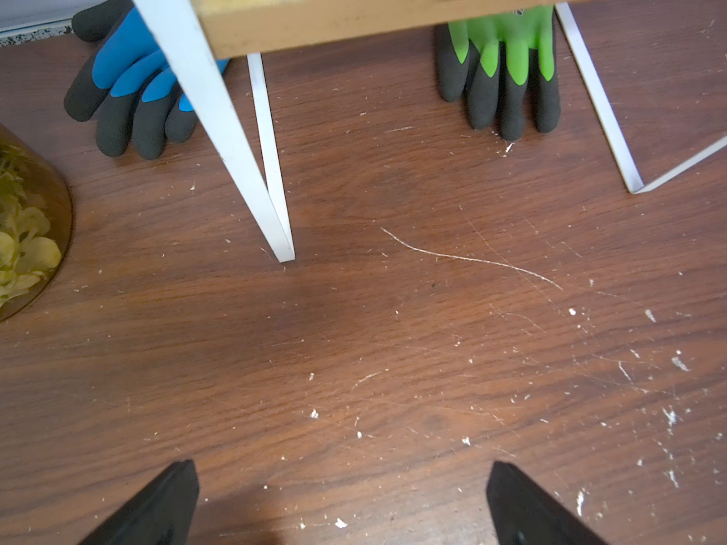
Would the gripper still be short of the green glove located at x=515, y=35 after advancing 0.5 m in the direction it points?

Nope

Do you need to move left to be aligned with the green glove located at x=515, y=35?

Nope

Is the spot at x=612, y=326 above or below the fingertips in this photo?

Above.

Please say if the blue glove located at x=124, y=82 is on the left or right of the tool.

Left.

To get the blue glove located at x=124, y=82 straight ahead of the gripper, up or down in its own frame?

Up.

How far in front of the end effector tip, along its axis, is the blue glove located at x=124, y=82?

215 mm.

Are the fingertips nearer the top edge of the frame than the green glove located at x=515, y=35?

Nope.

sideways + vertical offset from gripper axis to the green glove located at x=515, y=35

143 mm to the right, then 150 mm up.

